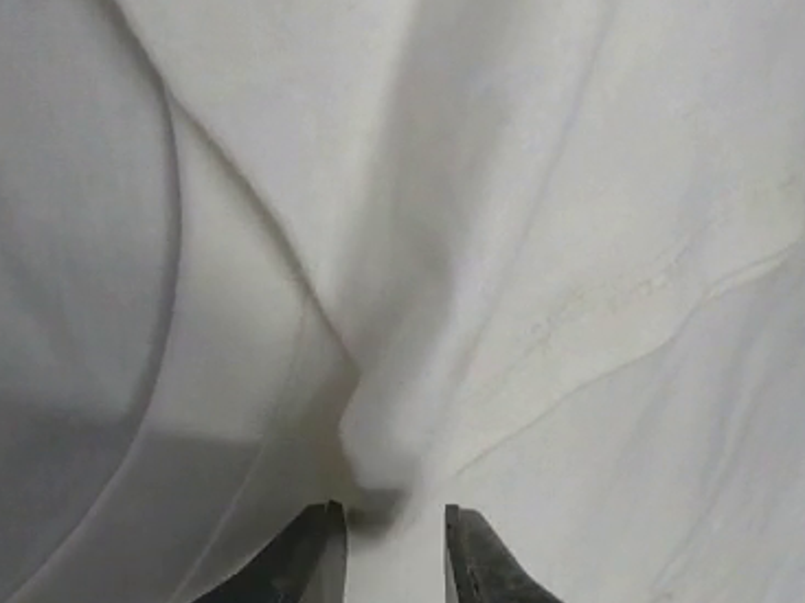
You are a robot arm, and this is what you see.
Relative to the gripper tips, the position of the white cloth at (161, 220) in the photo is higher.
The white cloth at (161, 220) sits 11.5 cm from the camera.
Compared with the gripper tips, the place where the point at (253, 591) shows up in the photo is lower.
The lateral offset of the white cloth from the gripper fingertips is 3.0 cm to the left.
